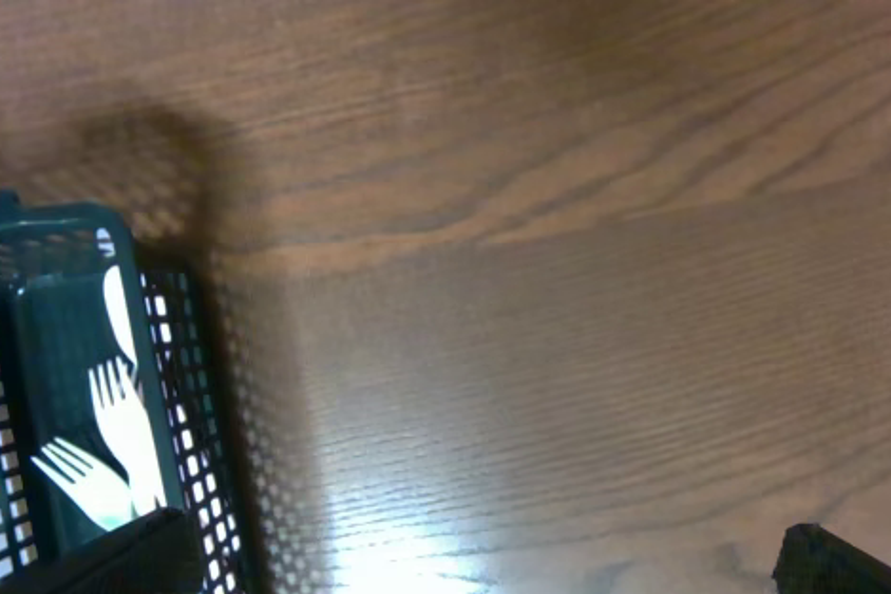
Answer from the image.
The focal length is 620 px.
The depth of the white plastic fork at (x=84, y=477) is 31.5 cm.
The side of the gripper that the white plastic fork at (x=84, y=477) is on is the left.
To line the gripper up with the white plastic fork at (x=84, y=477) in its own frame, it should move 20.7 cm left and 12.5 cm down.
